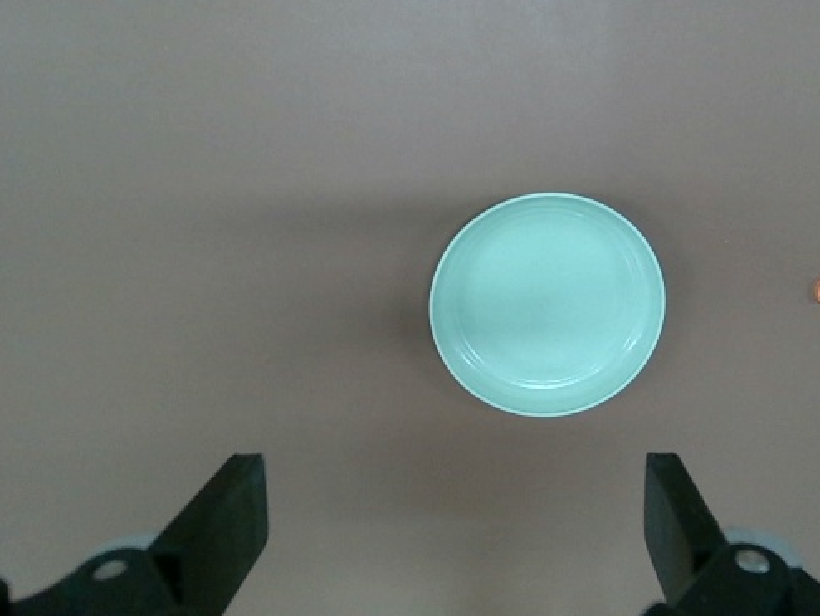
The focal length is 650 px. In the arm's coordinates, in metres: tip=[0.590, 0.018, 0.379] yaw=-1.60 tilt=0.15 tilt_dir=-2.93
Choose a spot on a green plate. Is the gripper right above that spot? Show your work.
Green plate: pixel (546, 291)
Where the gripper would land: (468, 191)
Error right in the picture: about 0.066 m
Error up in the picture: about -0.088 m
Picture right, in the arm's axes = (cos(yaw), sin(yaw)) = (cos(-1.60), sin(-1.60)) = (-0.029, -1.000)
Picture up, in the arm's axes = (-sin(yaw), cos(yaw)) = (1.000, -0.029)
Move = error right * picture right + error up * picture up = 0.066 * (-0.029, -1.000) + (-0.088) * (1.000, -0.029) = (-0.090, -0.063) m
Target = tip + move = (0.590, 0.018) + (-0.090, -0.063) = (0.500, -0.045) m
Length of the move = sqrt((-0.090)^2 + (-0.063)^2) = 0.110 m
Lined up (within 0.02 m)? 0.110 >= 0.02, so no
